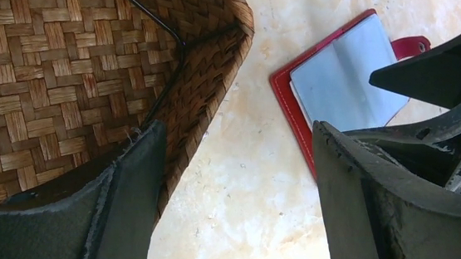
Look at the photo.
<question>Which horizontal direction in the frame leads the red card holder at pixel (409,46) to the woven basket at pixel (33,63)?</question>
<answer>left</answer>
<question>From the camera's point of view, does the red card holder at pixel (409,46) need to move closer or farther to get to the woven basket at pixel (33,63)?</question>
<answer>closer</answer>
